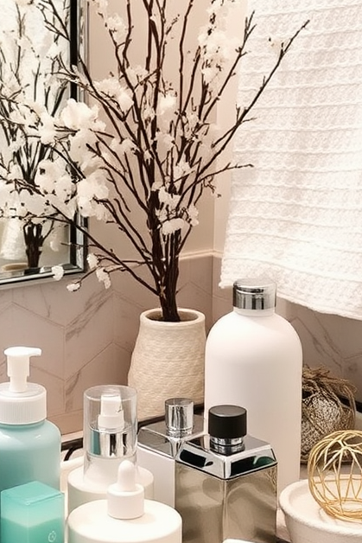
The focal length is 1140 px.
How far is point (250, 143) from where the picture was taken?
4.23 ft

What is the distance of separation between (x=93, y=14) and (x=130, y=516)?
0.66 metres

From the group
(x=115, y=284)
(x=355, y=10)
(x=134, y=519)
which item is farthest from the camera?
(x=115, y=284)

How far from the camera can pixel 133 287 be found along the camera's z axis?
1.40 meters

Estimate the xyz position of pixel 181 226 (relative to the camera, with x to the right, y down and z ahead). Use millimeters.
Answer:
(0, -49, 1227)

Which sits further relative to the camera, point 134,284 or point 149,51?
point 134,284

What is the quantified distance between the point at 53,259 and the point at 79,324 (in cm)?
8

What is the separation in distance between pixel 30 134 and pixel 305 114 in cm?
30

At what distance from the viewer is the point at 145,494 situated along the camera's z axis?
3.14 feet

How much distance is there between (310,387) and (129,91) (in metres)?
0.39

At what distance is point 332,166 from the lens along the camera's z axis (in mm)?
1196

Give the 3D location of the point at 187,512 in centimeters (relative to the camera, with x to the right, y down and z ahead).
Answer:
(1, 20, 97)

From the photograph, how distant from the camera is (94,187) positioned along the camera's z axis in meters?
1.19

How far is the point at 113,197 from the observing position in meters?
1.37

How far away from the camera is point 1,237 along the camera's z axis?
126cm

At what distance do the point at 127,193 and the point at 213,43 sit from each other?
27cm

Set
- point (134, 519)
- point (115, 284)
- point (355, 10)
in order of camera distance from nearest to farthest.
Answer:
point (134, 519)
point (355, 10)
point (115, 284)

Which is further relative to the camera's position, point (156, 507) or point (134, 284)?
point (134, 284)

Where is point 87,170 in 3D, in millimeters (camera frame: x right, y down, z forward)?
(-102, -110, 1239)

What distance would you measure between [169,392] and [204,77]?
34 centimetres

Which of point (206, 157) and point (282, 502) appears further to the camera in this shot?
point (206, 157)

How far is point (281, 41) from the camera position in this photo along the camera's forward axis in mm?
1222

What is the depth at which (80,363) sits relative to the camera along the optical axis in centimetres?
135
